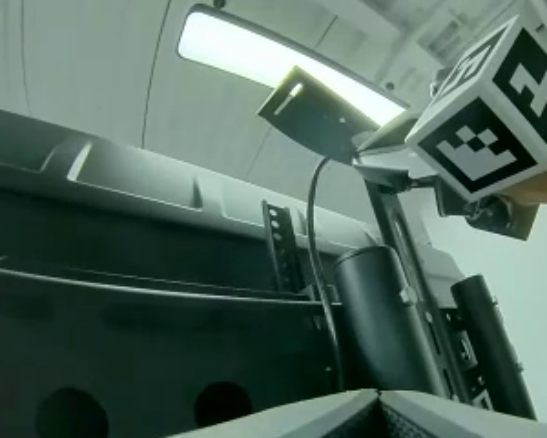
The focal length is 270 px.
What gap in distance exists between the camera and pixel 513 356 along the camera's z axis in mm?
210

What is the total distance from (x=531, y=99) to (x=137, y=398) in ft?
0.781

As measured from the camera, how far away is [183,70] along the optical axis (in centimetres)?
141.0

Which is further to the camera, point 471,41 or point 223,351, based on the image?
point 471,41

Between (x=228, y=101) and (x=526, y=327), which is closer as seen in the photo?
(x=526, y=327)

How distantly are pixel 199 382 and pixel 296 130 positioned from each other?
43.0 cm

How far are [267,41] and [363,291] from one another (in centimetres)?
102.2

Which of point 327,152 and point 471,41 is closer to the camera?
point 327,152

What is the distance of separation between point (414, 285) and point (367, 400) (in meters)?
0.203

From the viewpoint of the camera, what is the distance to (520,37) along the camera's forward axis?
0.101m

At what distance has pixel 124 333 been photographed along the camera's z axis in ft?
0.391

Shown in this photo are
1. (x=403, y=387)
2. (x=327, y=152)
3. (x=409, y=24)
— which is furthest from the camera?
(x=409, y=24)

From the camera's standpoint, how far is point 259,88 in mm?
1539

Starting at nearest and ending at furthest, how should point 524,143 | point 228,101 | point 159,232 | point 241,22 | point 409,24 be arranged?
1. point 524,143
2. point 159,232
3. point 241,22
4. point 409,24
5. point 228,101

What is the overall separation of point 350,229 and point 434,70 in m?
1.286

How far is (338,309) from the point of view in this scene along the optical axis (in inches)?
6.90

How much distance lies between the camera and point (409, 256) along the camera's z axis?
0.277 m

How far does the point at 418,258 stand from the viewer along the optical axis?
284mm

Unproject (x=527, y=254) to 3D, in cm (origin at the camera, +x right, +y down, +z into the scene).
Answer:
(124.4, 14.6, 97.4)

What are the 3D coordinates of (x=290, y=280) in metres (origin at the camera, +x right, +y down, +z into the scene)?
(0.014, 0.054, 0.243)

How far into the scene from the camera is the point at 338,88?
108.7 cm

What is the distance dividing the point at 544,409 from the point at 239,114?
7.588ft

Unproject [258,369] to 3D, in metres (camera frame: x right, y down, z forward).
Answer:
(-0.012, 0.078, 0.137)
